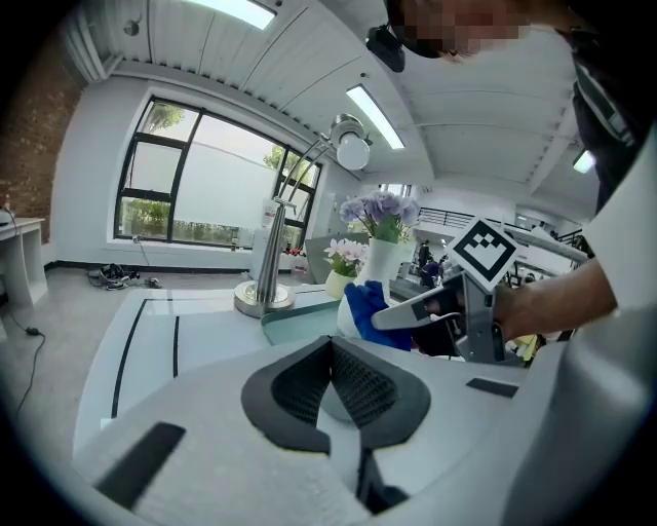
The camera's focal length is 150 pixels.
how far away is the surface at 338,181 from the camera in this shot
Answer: 346.0cm or so.
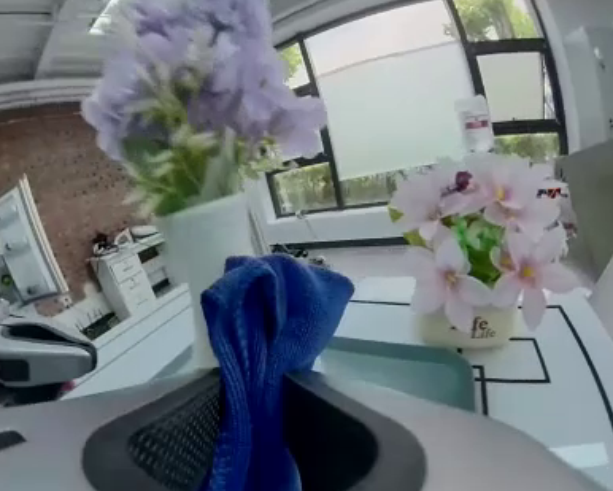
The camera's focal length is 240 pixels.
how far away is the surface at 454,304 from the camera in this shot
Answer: 17.9cm or so.
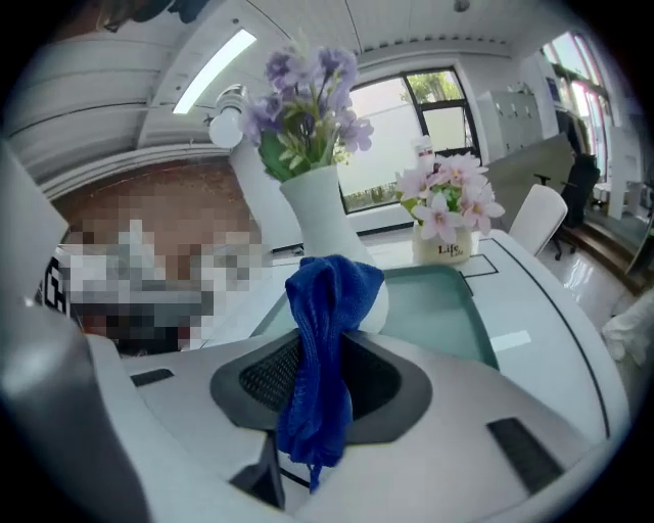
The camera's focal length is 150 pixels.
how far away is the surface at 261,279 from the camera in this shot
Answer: 50.1cm or so.
